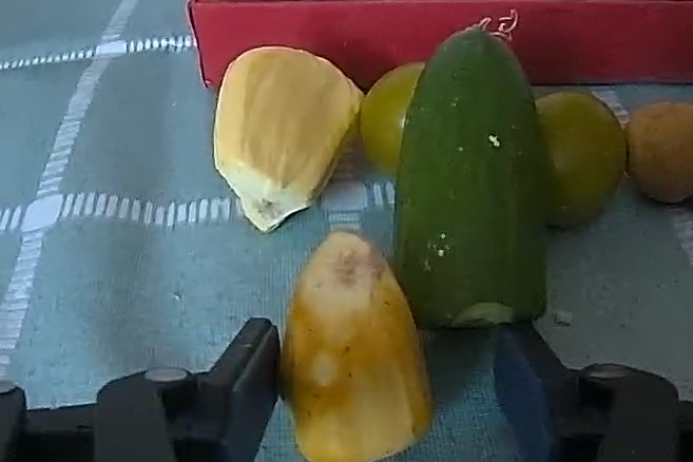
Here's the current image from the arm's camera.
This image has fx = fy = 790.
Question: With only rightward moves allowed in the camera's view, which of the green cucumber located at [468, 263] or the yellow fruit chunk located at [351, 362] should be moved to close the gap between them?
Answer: The yellow fruit chunk

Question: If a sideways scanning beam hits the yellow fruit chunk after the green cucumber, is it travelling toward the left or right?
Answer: Left

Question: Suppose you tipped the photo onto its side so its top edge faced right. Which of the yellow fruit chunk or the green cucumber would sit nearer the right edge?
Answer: The green cucumber

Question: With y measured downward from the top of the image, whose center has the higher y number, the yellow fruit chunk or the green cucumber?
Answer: The yellow fruit chunk

